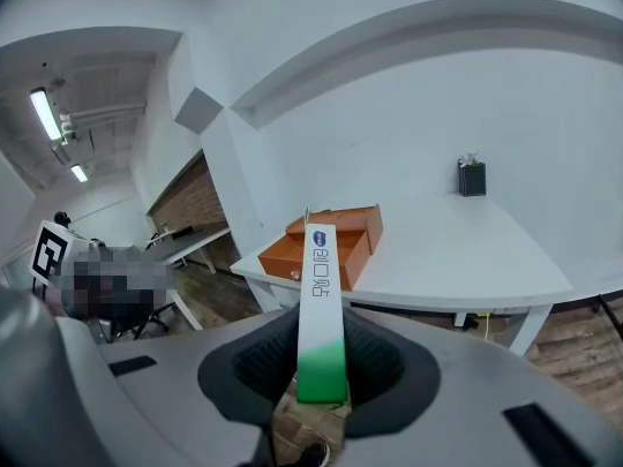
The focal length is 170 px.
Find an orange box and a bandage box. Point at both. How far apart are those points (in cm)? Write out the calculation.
Orange box: pixel (354, 260), depth ≈ 34.7 cm
Bandage box: pixel (320, 310), depth ≈ 9.5 cm
Offset across the image ≈ 7.8 cm
Depth offset = 34.7 - 9.5 = 25.2 cm
Straight-line distance = sqrt(offset across the image^2 + depth offset^2) = sqrt(7.8^2 + 25.2^2) = 26.4 cm
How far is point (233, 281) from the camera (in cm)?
220.1
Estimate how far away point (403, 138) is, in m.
0.736
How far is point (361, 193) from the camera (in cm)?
94.0
